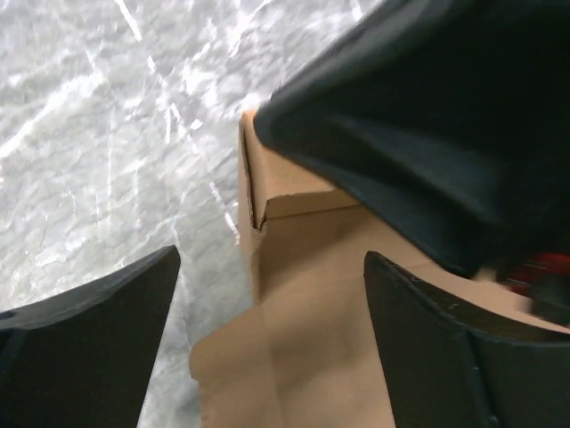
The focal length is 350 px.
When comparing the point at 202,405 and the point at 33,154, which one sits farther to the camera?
the point at 33,154

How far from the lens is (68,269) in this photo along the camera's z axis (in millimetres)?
187

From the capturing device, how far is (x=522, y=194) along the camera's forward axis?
6.2cm

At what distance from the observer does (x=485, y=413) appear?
0.06m

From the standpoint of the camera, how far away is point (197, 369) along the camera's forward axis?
7.33 inches

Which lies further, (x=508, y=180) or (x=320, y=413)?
(x=320, y=413)

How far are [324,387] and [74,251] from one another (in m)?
0.16

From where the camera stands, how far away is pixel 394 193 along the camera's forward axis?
9.1 centimetres

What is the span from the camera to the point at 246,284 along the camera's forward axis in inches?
8.16

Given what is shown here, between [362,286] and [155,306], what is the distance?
0.420ft

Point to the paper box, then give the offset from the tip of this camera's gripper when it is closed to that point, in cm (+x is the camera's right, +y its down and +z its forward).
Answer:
(303,295), offset (1.7, 2.9, 5.6)

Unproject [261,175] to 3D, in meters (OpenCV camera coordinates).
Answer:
(-0.007, -0.013, 0.111)

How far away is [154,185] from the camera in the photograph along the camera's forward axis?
21.3 centimetres

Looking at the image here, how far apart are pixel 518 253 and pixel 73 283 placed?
7.89 inches

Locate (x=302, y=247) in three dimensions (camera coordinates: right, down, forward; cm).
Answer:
(1.1, 1.9, 21.0)

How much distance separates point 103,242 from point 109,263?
0.01 m

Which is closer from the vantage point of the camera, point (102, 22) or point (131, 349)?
point (131, 349)

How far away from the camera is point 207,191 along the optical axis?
220 mm
